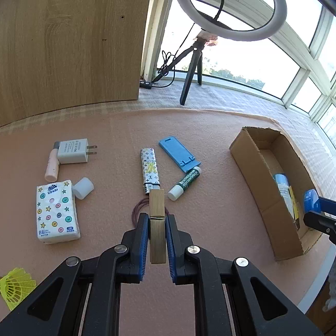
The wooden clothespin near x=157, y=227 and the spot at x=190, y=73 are 37.8 centimeters apart.
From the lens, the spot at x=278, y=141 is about 34.0 centimeters away.
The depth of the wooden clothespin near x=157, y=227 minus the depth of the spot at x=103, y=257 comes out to 4.9 centimeters.
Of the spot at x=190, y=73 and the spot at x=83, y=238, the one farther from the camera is the spot at x=190, y=73.
